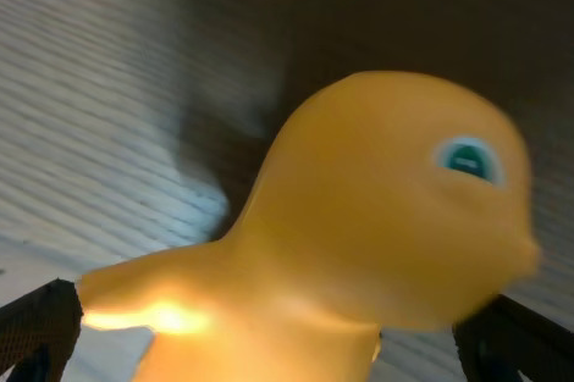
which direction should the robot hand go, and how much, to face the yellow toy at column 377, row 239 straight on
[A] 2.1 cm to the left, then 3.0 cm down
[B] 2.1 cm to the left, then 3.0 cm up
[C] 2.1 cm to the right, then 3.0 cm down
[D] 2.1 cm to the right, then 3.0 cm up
[D] 2.1 cm to the right, then 3.0 cm up
